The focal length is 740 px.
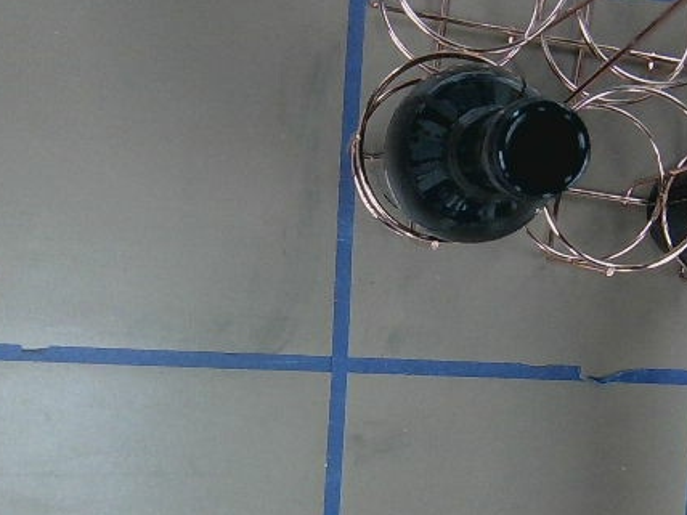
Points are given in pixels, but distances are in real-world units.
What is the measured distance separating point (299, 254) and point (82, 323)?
136 millimetres

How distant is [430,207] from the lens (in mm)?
292

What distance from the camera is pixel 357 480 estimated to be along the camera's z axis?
463 millimetres

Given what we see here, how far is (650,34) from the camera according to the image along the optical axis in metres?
0.452

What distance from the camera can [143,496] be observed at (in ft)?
1.512

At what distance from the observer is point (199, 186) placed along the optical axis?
1.486 ft

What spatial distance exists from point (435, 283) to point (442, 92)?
0.189m

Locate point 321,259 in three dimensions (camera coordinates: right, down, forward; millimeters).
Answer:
(-13, 1, 456)

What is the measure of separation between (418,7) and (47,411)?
33.0 cm

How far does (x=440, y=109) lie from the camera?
0.937ft

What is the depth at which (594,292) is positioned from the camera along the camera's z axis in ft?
1.507

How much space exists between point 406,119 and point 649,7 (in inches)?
9.83

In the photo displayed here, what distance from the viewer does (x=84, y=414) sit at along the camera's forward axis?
45.8cm

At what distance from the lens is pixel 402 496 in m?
0.464

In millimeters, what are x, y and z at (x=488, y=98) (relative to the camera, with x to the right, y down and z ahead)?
(56, -61, 284)

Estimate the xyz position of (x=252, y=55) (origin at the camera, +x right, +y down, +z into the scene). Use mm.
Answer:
(-53, -119, 450)

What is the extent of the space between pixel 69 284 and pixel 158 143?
99mm

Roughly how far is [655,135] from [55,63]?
14.26 inches
